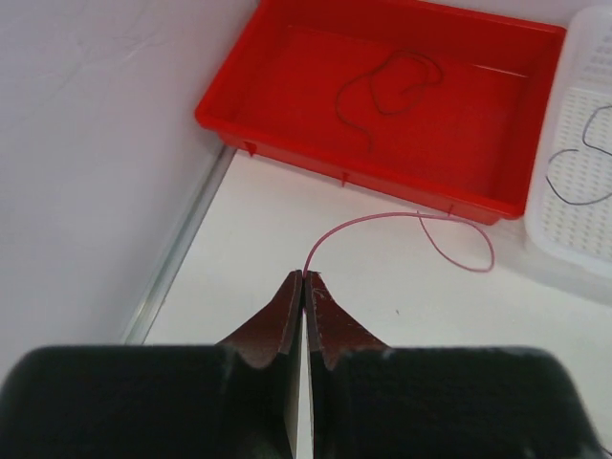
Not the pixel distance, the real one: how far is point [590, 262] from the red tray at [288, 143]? 35.1 centimetres
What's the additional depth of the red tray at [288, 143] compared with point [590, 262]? 13.5 centimetres
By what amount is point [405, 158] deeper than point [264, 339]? 44.2 centimetres
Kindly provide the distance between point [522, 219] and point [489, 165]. 8.5 centimetres
